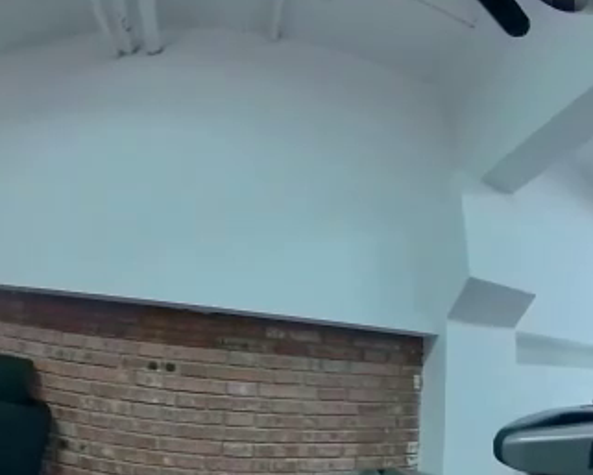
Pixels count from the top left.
The range from the camera to pixel (420, 170) is 138 centimetres.
The distance from the camera to pixel (364, 361) is 106 centimetres.
In this image, the depth of pixel (318, 217) is roughly 118 centimetres.
Measured point to point, pixel (364, 361) and pixel (229, 466) are 69 centimetres apart.
Measured from the camera, pixel (229, 466) is 83 centimetres away.
